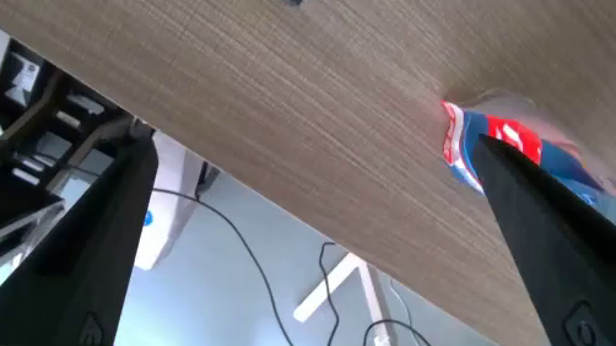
### depth from camera for pixel x=36, y=141
I need it in metres. Tell me briefly.
0.711 m, roughly.

### depth from camera for pixel x=43, y=340
I need it in metres. Tell me briefly.
0.063 m, roughly.

### depth from camera for pixel x=374, y=163
I need it in metres. Tell me briefly.
0.288 m, roughly.

### depth from camera for pixel x=360, y=70
I need it in metres. Tell me briefly.
0.257 m, roughly.

### depth from camera for pixel x=474, y=287
I need it in metres. Tell me briefly.
0.347 m, roughly.

